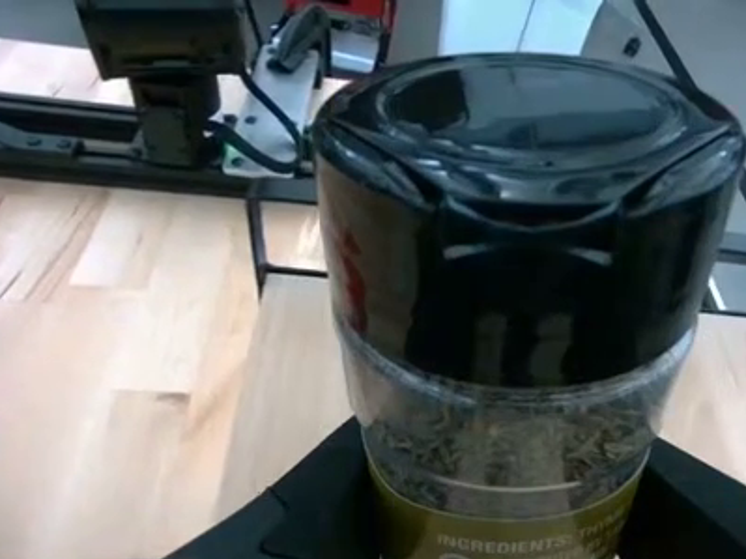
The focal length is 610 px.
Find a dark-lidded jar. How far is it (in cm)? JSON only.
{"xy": [528, 171], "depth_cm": 5.2}
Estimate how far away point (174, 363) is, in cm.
34.8
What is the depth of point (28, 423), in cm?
31.2
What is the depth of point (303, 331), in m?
0.192
